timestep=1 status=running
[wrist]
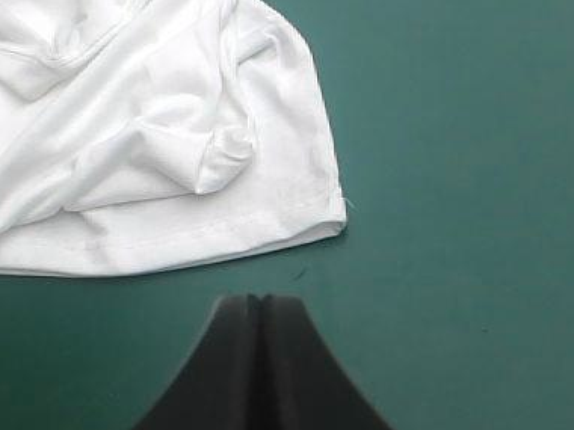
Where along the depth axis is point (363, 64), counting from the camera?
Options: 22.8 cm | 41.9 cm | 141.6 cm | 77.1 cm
41.9 cm
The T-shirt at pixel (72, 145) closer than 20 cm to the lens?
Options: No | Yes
No
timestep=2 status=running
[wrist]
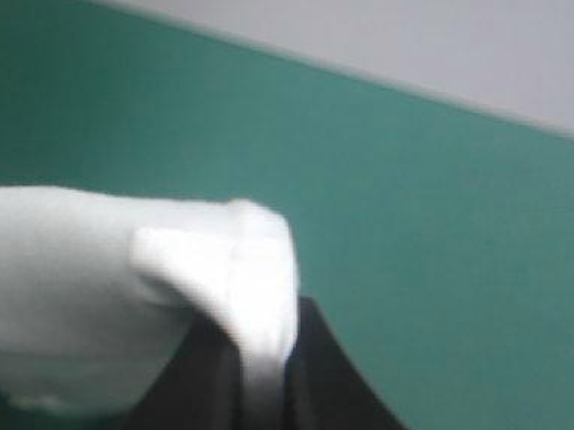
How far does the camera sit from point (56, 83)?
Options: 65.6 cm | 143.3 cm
65.6 cm
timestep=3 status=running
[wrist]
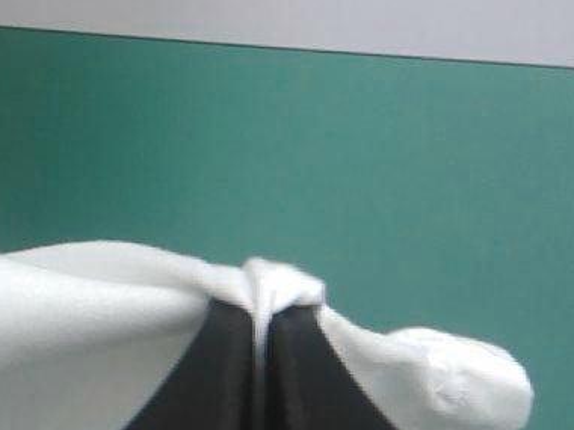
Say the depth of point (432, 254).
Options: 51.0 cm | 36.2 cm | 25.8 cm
51.0 cm
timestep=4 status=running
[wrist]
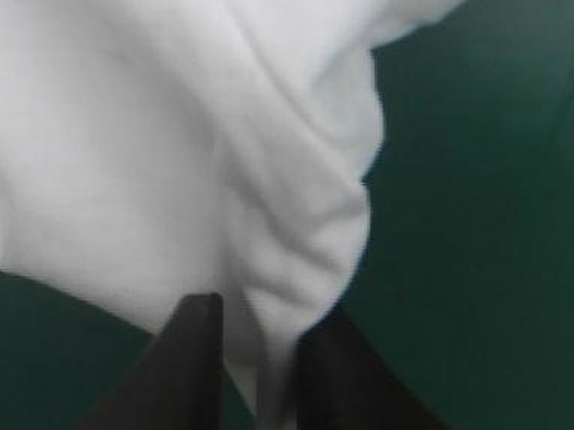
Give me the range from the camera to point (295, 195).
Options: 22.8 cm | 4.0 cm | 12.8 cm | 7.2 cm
12.8 cm
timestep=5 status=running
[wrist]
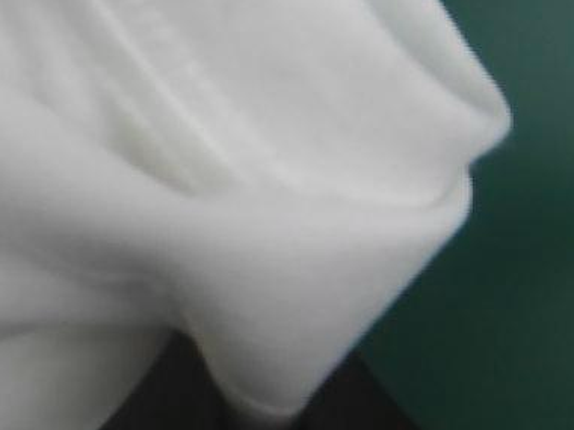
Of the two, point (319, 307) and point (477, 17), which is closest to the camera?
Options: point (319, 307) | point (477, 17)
point (319, 307)
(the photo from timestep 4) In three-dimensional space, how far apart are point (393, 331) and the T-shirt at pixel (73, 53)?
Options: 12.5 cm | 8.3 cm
8.3 cm
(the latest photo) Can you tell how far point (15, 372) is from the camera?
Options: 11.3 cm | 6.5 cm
11.3 cm
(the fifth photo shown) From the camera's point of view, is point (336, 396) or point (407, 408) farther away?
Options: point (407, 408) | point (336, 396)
point (407, 408)
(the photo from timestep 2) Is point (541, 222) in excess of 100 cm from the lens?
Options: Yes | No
No
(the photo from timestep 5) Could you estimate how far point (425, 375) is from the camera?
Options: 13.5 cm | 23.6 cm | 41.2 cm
13.5 cm
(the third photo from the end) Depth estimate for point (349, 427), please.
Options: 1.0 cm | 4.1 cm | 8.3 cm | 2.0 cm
8.3 cm
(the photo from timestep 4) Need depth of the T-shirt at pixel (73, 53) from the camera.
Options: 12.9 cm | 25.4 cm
12.9 cm
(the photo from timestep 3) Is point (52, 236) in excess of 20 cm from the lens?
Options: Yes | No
Yes
